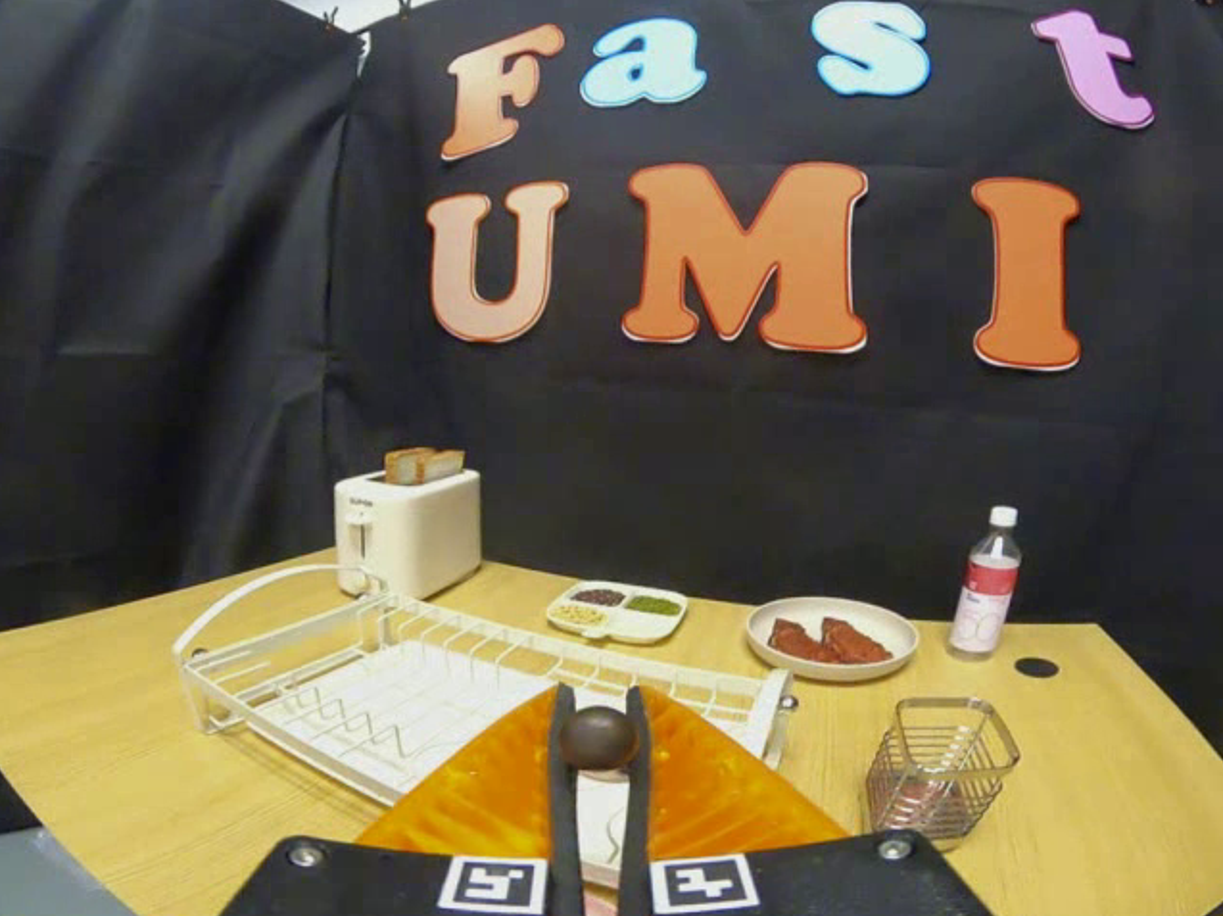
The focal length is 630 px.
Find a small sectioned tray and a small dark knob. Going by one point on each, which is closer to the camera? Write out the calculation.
Small sectioned tray: at (619, 609), depth ≈ 69.8 cm
Small dark knob: at (598, 736), depth ≈ 11.0 cm
Depths: 11.0 < 69.8
Answer: small dark knob
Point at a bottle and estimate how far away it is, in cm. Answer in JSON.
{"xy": [983, 584], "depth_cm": 53.3}
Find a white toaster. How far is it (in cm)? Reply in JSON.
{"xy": [406, 532], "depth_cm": 67.2}
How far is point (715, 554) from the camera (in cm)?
85.7
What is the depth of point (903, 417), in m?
0.743
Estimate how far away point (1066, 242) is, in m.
0.623
